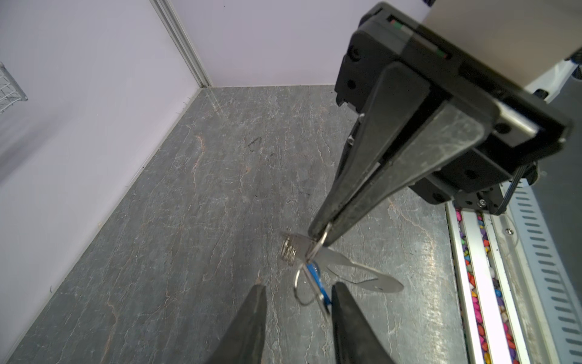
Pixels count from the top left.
> Which is more close to camera, the point at (478, 108) or the point at (129, 152)?
The point at (478, 108) is closest.
> Could you tell me how far apart the point at (474, 137) and the point at (129, 152) really are, in cm?
Roughly 69.8 centimeters in a straight line.
> What's the range from the camera to the point at (424, 129), in cm?
Its depth is about 8.4 centimeters.
